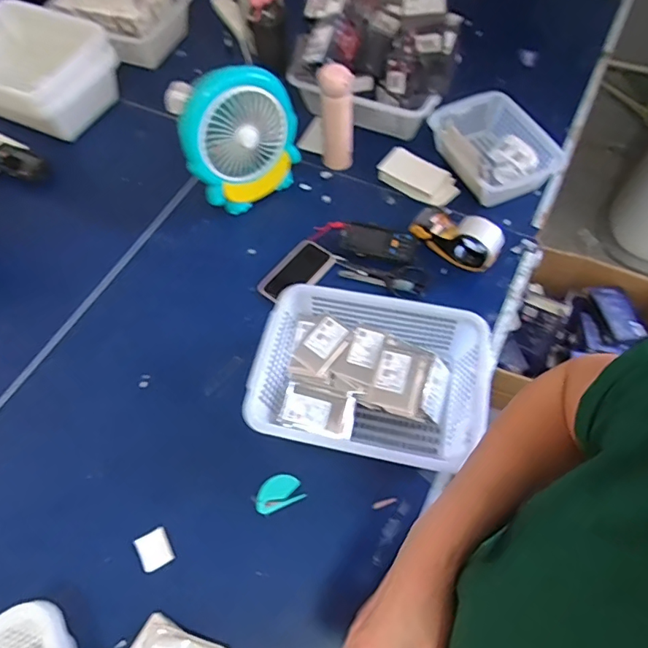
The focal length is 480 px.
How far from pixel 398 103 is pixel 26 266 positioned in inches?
36.82

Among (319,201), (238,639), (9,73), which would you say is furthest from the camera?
(9,73)

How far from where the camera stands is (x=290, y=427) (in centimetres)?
75.1

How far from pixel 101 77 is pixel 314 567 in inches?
49.31

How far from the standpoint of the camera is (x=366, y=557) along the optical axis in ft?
2.36

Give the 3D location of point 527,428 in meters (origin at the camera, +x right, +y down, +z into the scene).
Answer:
(0.170, 0.087, 0.403)

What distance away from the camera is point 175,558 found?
2.437 feet

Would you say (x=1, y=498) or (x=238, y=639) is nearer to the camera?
(x=238, y=639)

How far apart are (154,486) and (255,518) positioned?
0.18m

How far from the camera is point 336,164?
114.3 centimetres

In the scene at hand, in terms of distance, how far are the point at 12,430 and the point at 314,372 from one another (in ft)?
1.75

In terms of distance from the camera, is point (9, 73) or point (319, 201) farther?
point (9, 73)

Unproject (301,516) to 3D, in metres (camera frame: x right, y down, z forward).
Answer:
(-0.035, 0.301, 0.759)

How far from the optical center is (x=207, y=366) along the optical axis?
0.92 metres

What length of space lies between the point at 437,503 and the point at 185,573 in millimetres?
523

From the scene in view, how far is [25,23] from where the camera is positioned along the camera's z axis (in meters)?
1.30

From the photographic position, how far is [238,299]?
0.98m

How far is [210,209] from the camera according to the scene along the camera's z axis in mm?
1069

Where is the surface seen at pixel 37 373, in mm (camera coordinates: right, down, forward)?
(-516, 90, 878)

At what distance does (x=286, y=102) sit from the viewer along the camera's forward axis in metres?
0.98

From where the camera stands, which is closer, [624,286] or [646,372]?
[646,372]

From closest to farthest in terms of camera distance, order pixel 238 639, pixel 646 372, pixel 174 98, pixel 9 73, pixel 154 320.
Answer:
pixel 646 372
pixel 238 639
pixel 154 320
pixel 174 98
pixel 9 73

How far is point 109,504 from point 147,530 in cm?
7.7
